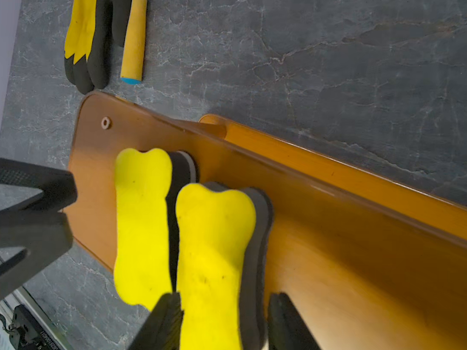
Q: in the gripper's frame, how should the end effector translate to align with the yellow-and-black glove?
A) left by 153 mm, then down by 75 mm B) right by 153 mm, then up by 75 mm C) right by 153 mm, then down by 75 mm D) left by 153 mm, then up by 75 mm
D
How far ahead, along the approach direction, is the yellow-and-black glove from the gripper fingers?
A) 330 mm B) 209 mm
A
